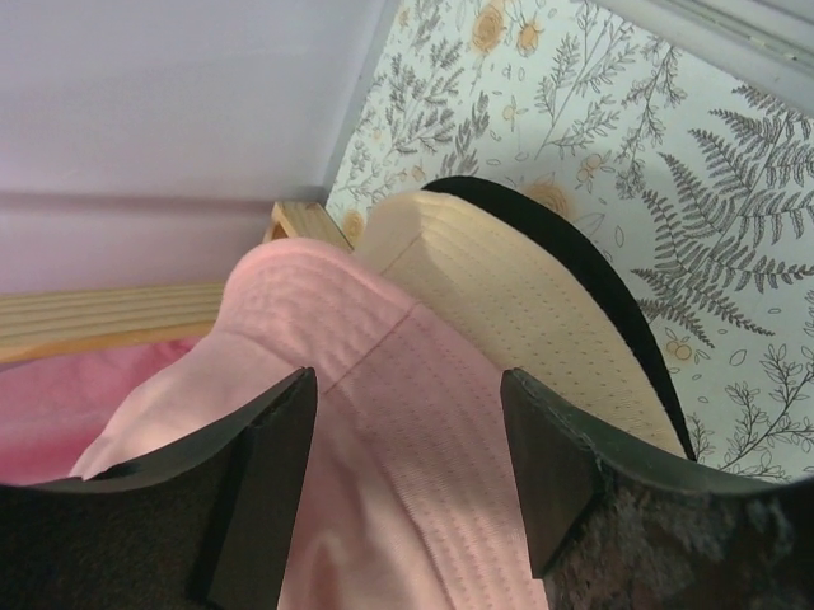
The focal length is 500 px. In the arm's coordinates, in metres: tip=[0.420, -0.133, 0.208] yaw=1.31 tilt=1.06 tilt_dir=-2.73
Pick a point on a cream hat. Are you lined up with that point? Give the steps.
Cream hat: at (499, 285)
Spot straight below the gripper: (453, 363)
Gap right in the image ≈ -0.002 m
Gap up in the image ≈ 0.023 m
Image right, in the arm's axes = (cos(yaw), sin(yaw)) = (cos(1.31), sin(1.31)) = (0.258, 0.966)
Image up, in the arm's axes = (-sin(yaw), cos(yaw)) = (-0.966, 0.258)
Move = gap right × image right + gap up × image up = -0.002 × (0.258, 0.966) + 0.023 × (-0.966, 0.258) = (-0.023, 0.004) m
Goal = tip + move = (0.420, -0.133) + (-0.023, 0.004) = (0.397, -0.129) m
Distance to move = √((-0.023)² + 0.004²) = 0.023 m
Lined up (within 0.02 m)? 0.023 ≥ 0.02, so no
